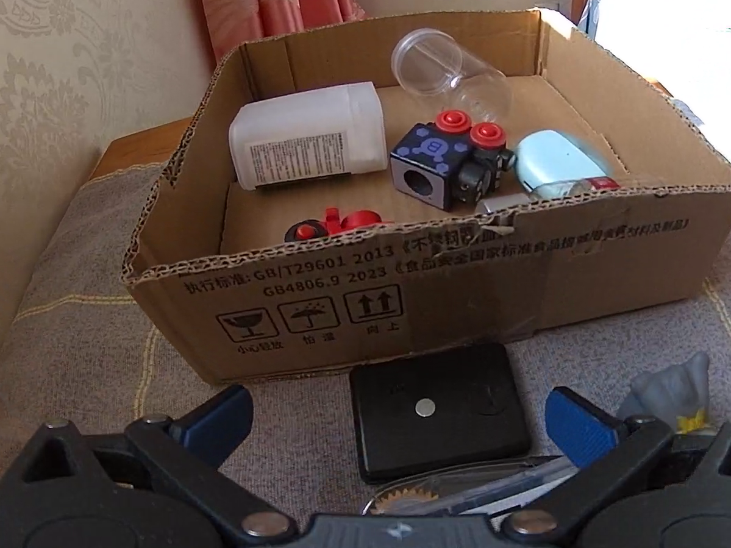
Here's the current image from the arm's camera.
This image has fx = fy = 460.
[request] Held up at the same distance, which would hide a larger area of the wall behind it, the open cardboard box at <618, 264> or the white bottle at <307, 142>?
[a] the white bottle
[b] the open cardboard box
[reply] [b]
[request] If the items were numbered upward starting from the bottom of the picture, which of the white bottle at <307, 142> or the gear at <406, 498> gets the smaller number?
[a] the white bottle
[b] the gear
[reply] [b]
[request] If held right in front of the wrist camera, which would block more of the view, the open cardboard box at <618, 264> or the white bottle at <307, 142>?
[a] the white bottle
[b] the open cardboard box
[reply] [b]
